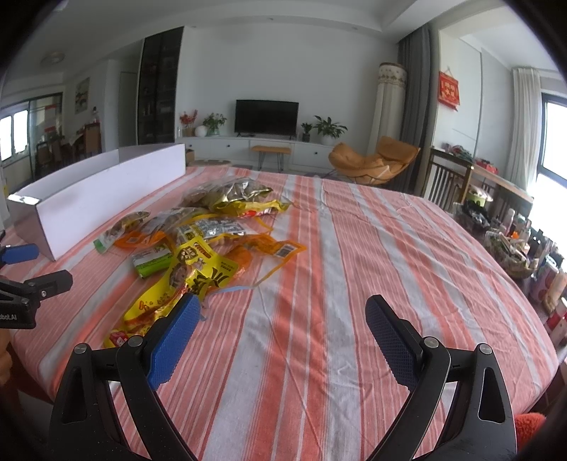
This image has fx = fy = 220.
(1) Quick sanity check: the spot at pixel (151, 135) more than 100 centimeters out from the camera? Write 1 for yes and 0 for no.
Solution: 1
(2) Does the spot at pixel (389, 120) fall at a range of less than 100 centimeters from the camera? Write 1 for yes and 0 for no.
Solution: 0
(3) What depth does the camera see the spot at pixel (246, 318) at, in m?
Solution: Maybe 0.192 meters.
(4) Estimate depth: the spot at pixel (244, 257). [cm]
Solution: About 25.9 centimeters.
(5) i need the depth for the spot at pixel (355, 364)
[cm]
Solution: Roughly 15.3 centimeters from the viewpoint.
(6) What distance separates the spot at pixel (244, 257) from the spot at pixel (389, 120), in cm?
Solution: Somewhere around 276.0 centimeters.
